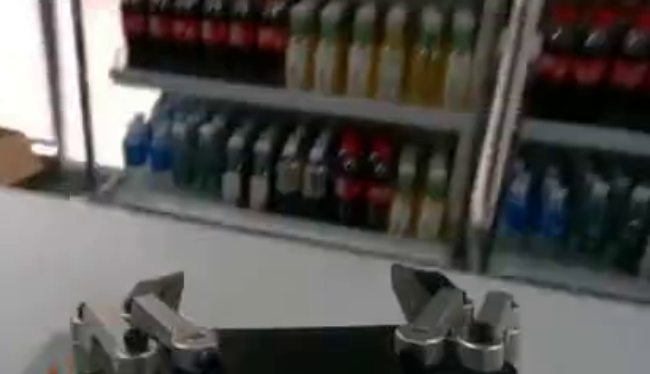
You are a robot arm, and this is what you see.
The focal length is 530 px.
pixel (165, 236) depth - 39.6 centimeters
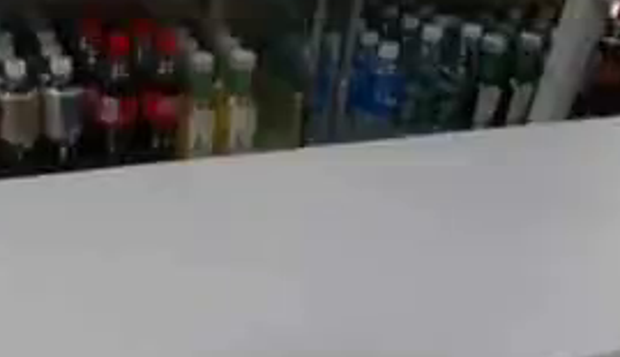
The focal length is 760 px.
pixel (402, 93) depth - 141.4 centimeters
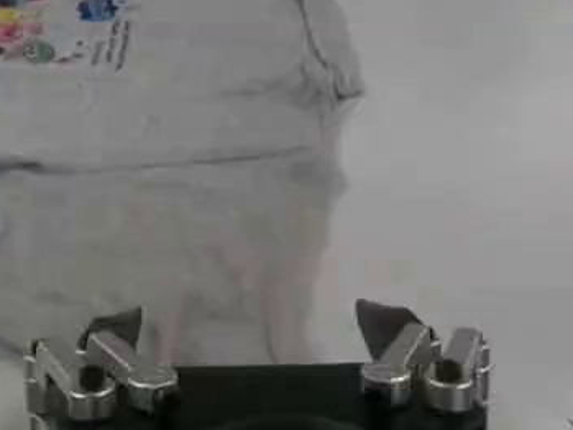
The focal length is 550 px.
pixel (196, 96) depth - 38.0 centimeters
